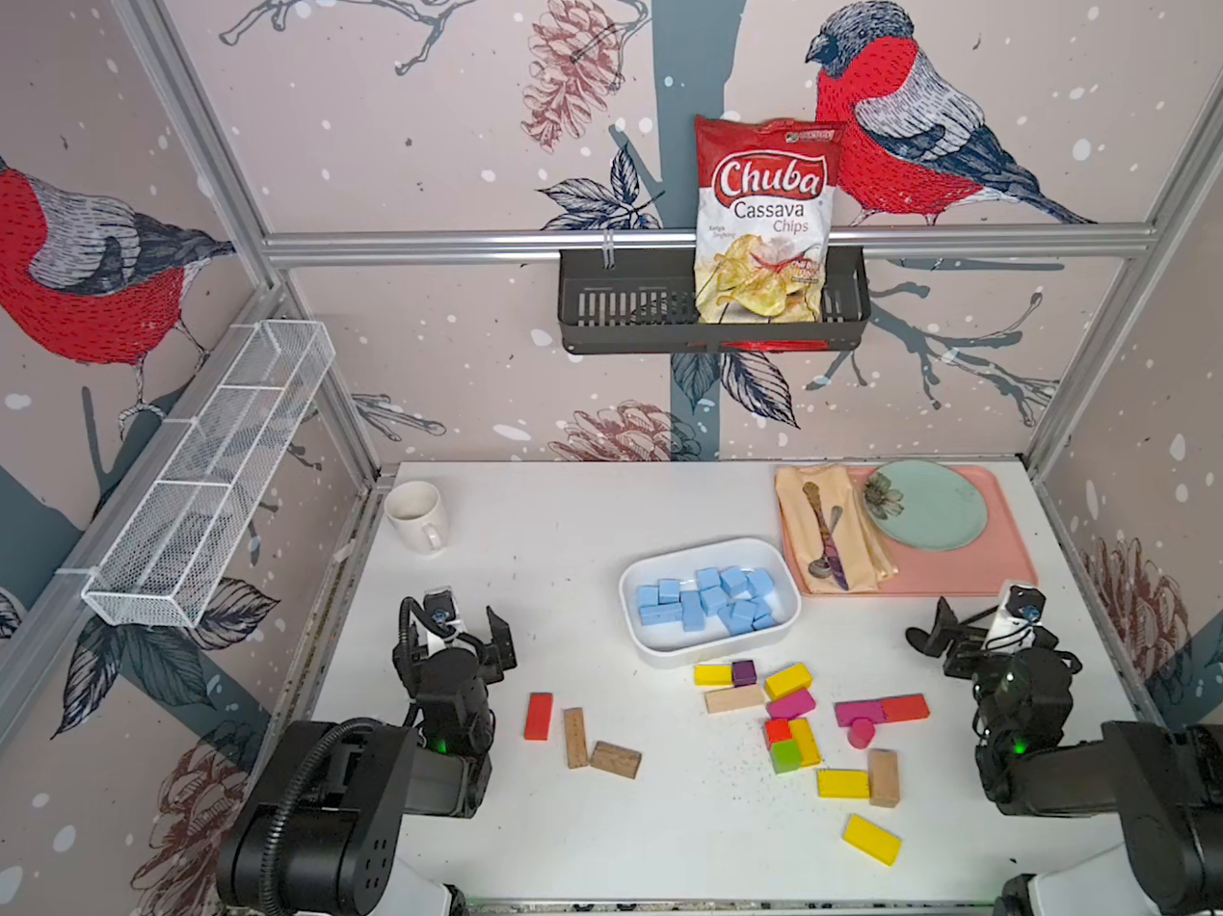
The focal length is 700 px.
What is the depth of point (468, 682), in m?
0.709
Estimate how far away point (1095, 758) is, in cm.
57.5
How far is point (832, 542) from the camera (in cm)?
110.9
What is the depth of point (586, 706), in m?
0.941
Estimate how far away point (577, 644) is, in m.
0.988
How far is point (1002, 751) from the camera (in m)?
0.732
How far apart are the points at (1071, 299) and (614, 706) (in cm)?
88.5
